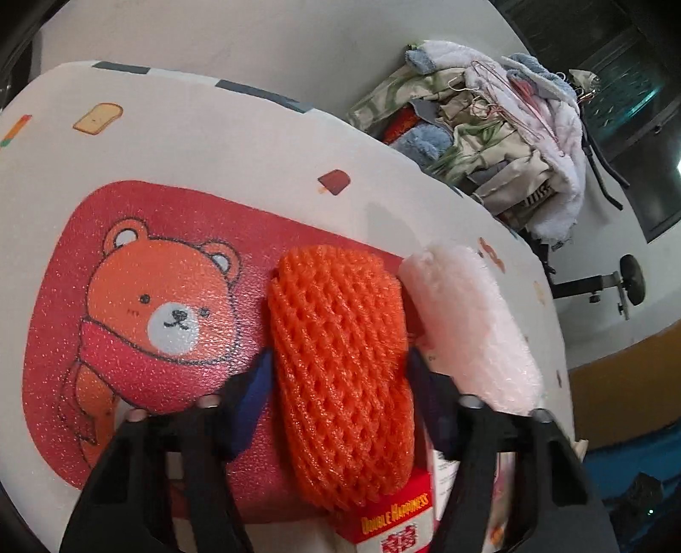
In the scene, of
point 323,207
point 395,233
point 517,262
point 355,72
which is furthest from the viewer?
point 355,72

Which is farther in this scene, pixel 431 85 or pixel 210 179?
pixel 431 85

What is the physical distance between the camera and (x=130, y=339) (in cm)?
9.2

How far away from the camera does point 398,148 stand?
64.0 cm

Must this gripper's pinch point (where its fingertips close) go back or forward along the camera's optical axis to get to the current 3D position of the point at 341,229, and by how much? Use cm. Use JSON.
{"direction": "forward", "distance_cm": 5.7}

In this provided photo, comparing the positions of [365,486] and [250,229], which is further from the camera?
[250,229]

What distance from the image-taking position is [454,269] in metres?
0.135

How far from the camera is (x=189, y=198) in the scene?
13.6 cm

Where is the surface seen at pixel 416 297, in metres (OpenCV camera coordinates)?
(0.047, 0.009, 0.154)

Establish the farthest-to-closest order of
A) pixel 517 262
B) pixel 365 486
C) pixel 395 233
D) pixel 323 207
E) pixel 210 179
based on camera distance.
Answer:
1. pixel 517 262
2. pixel 395 233
3. pixel 323 207
4. pixel 210 179
5. pixel 365 486

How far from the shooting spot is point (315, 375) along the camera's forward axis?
3.96 inches

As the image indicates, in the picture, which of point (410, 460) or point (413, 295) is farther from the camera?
point (413, 295)

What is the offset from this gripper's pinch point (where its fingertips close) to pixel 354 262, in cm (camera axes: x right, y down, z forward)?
(0.8, -4.5, 0.0)

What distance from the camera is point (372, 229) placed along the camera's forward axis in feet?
0.671

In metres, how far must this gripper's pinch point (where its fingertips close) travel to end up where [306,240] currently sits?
0.075

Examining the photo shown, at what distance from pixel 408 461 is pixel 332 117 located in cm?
32.0

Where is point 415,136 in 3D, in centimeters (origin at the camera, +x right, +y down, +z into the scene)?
(20.4, -38.7, 59.4)

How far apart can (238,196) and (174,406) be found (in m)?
0.128

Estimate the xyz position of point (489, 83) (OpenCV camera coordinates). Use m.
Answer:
(0.451, -0.598, 0.512)

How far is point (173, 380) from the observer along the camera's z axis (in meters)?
0.097

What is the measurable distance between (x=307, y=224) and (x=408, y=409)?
0.424 feet

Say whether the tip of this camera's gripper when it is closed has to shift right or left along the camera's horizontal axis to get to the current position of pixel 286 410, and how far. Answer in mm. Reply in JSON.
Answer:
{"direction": "left", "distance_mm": 22}

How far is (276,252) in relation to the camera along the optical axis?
152 mm

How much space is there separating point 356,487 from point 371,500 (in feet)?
0.041

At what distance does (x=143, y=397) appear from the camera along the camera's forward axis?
86mm

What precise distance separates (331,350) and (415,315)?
0.078 meters

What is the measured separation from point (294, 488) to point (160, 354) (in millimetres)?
93
